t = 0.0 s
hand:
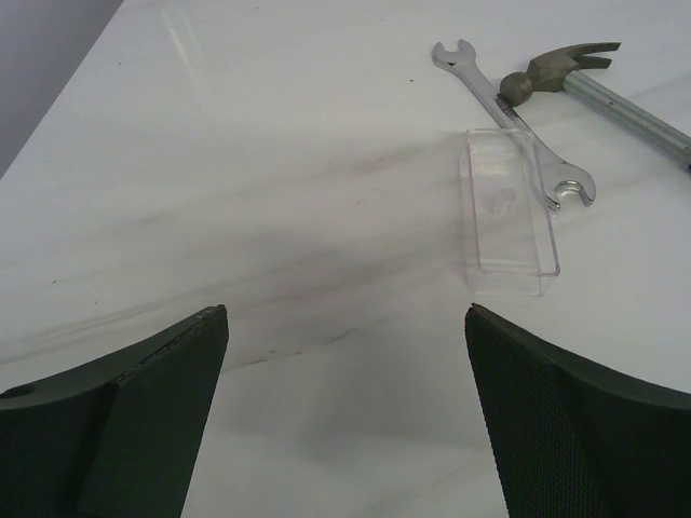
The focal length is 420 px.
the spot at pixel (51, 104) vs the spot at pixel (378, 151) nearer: The spot at pixel (378, 151)
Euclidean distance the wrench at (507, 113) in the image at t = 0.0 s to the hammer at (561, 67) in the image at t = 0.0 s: 2 inches
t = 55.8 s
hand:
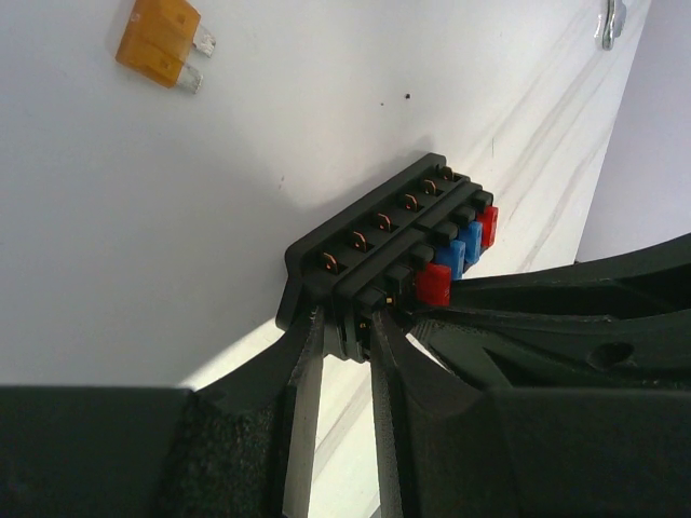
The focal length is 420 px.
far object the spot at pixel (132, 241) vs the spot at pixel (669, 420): The spot at pixel (132, 241)
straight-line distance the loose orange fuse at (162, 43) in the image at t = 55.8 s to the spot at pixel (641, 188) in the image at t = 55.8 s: 24 inches
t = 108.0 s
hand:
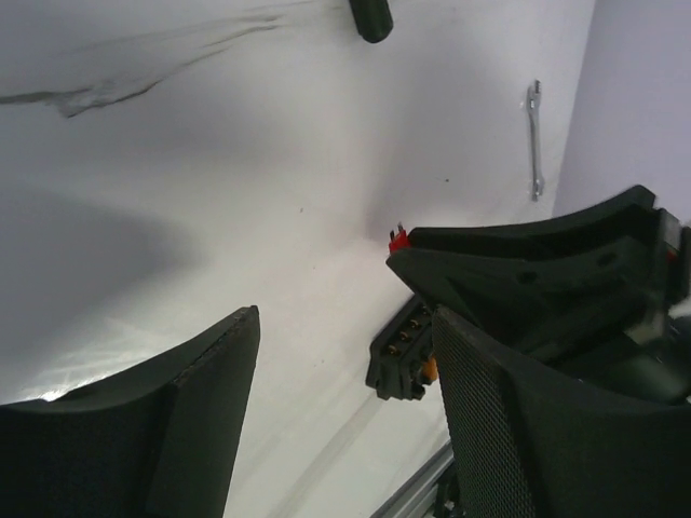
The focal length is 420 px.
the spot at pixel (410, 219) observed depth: 12 inches
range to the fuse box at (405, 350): 11 inches
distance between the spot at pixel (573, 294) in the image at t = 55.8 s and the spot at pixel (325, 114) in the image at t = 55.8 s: 4 inches
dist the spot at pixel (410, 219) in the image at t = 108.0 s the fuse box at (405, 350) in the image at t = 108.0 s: 4 inches
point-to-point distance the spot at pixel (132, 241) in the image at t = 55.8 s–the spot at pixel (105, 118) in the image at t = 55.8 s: 1 inch
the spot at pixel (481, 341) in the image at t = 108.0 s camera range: 4 inches
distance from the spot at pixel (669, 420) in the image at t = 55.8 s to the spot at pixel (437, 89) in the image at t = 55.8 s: 7 inches
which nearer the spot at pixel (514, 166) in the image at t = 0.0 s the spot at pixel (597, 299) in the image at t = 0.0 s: The spot at pixel (597, 299) in the image at t = 0.0 s
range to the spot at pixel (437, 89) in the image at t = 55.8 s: 7 inches
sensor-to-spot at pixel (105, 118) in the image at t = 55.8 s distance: 3 inches
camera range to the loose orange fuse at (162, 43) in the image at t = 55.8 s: 4 inches
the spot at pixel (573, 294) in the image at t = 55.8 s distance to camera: 5 inches
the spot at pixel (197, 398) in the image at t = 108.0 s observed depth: 4 inches
